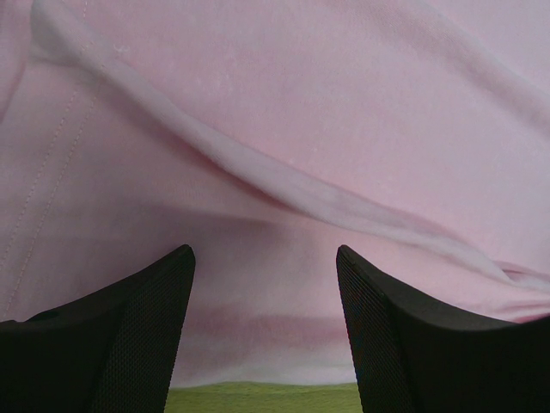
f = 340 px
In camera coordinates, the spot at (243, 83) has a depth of 15.2 centimeters.
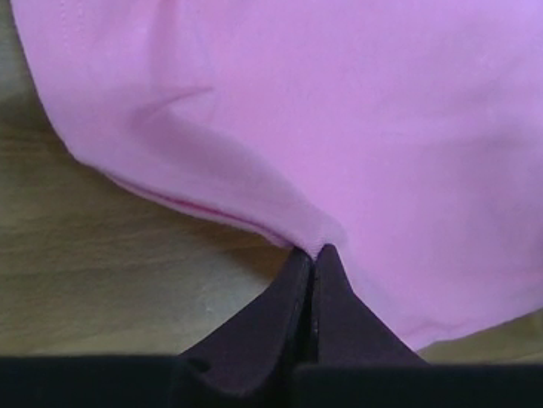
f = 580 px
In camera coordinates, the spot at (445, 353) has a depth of 31.9 centimeters.
